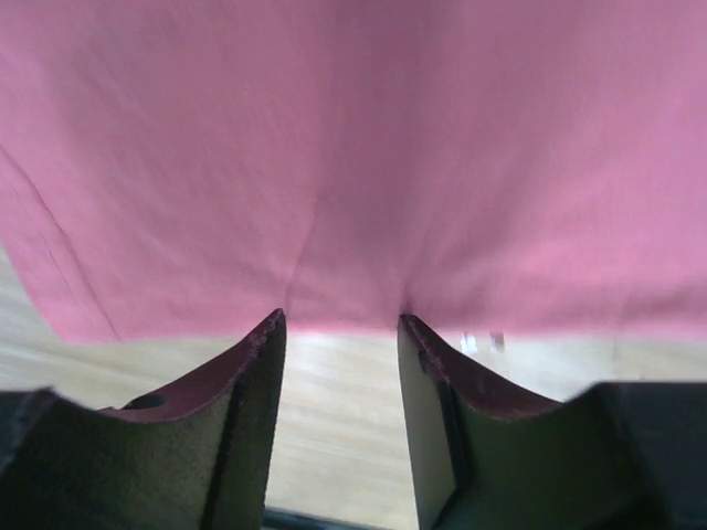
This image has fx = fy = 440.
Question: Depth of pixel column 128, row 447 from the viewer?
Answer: 4.6 cm

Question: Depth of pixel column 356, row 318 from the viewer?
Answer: 16.3 cm

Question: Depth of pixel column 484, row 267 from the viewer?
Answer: 13.8 cm

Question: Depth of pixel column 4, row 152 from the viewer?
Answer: 12.6 cm

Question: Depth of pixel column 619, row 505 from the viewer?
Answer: 3.6 cm

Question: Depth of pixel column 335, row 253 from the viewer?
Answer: 14.2 cm

